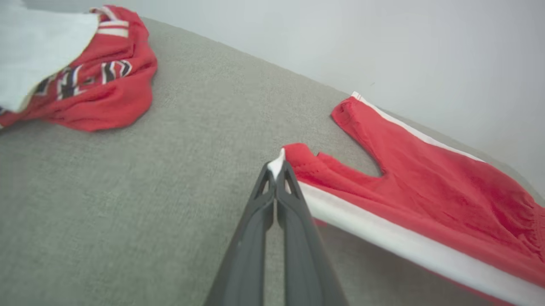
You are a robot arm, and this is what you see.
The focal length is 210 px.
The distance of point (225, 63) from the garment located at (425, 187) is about 32 cm.
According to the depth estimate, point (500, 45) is 48 cm from the camera.
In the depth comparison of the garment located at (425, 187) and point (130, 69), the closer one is point (130, 69).
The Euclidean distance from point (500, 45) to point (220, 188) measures 75 cm.
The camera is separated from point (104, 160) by 15 cm.
